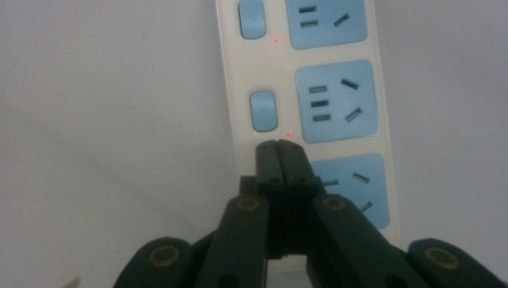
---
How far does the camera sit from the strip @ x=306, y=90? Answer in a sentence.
The camera's distance to the strip @ x=306, y=90 comes out to 4.6 inches.
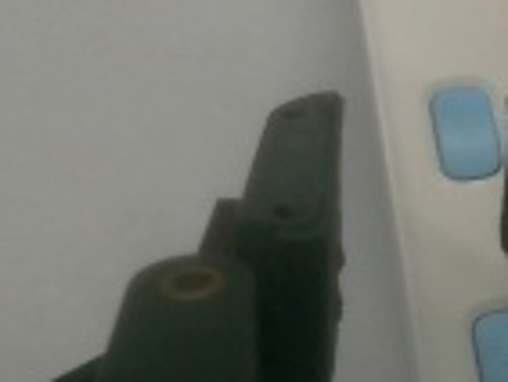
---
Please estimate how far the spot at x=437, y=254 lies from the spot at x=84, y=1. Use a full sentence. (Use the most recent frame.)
The distance from the spot at x=437, y=254 to the spot at x=84, y=1 is 4.4 inches.
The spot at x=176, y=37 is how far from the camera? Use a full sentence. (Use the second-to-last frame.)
The image puts the spot at x=176, y=37 at a depth of 5.8 inches.
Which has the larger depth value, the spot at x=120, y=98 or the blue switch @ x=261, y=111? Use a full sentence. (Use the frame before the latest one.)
Of the spot at x=120, y=98 and the blue switch @ x=261, y=111, the one sitting further away is the spot at x=120, y=98.
